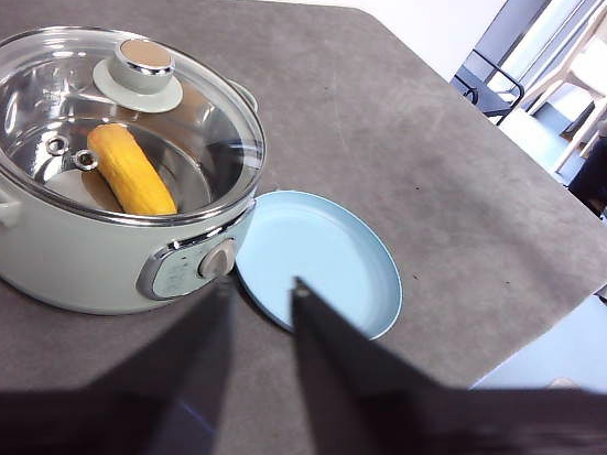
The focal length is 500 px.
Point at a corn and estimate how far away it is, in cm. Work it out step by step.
Pixel: (131, 170)
Edges: (109, 187), (150, 161)
Size in pixels = sqrt((150 - 109)^2 + (187 - 161)^2) = 49 px
Real size ≈ 4.3 cm
Depth = focal length * real size / size in pixels = 500 * 4.3 / 49 = 43.9 cm
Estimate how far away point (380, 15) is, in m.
1.307
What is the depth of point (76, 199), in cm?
48.1
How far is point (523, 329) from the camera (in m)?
0.618
